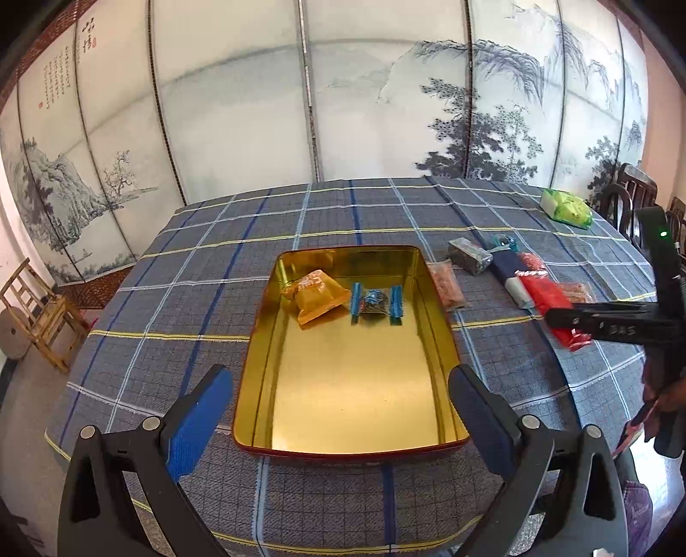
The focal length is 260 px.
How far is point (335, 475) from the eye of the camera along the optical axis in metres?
0.176

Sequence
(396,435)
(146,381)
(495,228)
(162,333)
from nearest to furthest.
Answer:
1. (396,435)
2. (146,381)
3. (162,333)
4. (495,228)

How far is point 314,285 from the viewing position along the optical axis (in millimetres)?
294

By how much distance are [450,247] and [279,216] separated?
1.115 ft

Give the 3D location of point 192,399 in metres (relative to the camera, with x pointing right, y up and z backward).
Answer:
(-0.051, -0.037, -0.075)

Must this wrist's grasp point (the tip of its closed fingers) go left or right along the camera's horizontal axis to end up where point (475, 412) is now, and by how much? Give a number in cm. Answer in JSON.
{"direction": "right", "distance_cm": 4.8}

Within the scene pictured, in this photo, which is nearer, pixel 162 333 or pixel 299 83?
pixel 162 333

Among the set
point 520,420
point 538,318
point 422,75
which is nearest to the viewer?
point 520,420

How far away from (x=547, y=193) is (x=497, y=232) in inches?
10.60

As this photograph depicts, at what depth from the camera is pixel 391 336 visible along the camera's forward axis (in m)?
0.280

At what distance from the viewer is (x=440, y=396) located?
22.0cm

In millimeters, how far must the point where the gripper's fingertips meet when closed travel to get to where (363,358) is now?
137

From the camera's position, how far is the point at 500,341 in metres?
0.257

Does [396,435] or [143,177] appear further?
[143,177]

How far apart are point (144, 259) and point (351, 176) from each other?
64.6 cm

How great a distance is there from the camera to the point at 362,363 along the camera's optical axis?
0.258 metres

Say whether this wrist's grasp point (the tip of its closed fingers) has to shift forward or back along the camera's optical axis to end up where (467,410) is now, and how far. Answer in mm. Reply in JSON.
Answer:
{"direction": "back", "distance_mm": 47}

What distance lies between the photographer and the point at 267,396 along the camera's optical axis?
9.15 inches

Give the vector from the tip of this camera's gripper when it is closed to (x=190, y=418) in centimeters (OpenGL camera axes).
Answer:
(-4.8, -0.6, 6.3)

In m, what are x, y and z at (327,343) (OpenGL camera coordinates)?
(-0.015, -0.055, -0.279)

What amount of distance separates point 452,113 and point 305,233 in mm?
633

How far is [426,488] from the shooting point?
159 millimetres

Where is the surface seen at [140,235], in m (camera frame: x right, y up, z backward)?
(-0.911, 0.255, -0.924)

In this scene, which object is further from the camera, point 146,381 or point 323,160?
point 323,160

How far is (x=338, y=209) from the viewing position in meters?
0.518

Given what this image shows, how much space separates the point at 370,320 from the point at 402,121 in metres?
0.677

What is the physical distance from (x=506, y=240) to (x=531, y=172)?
73.7cm
